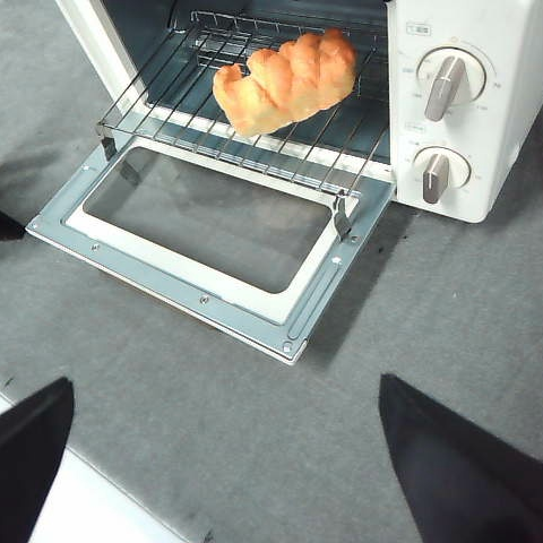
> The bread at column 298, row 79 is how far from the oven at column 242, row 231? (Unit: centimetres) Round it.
14 cm
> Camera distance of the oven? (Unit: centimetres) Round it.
46 cm
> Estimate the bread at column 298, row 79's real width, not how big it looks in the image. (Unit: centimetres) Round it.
5 cm
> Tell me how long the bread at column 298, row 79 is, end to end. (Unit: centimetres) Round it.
10 cm
